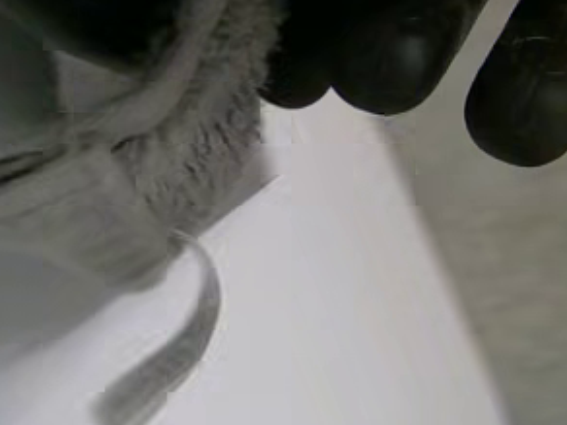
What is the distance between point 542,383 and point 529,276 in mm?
103

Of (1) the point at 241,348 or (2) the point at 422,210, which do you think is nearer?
(1) the point at 241,348

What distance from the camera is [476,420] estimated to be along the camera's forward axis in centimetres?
66.1

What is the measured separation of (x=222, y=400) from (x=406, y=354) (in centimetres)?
24.0

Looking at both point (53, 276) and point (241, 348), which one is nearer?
point (53, 276)

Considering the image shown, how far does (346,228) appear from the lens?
557 millimetres

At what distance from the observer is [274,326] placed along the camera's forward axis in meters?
0.430

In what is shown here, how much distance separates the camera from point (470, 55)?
2.105 ft

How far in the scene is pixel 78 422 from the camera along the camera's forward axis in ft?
0.959

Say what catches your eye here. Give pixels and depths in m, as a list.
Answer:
- small cloth strip (156, 369): 0.327 m

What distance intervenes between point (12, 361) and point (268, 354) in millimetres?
168

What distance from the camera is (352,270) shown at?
0.540 metres

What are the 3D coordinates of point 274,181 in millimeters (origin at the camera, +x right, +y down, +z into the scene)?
(-5, -20, 488)

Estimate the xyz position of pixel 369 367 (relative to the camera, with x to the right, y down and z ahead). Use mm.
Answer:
(57, 102, 515)

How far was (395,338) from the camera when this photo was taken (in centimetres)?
56.5

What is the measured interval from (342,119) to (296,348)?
23.8 centimetres

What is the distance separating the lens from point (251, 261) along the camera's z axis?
0.433 metres

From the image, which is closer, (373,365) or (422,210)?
(373,365)
